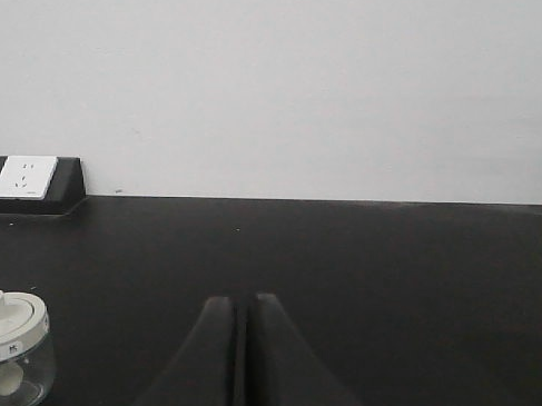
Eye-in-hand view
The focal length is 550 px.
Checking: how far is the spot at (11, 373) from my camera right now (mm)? About 421 millimeters
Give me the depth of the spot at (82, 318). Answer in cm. About 58.7 centimeters
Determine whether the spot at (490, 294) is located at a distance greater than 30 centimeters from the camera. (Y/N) Y
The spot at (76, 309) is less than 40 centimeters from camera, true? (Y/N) N
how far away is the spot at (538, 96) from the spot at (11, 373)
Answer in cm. About 79.4 centimeters
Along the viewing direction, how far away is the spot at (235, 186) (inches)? About 36.2 inches
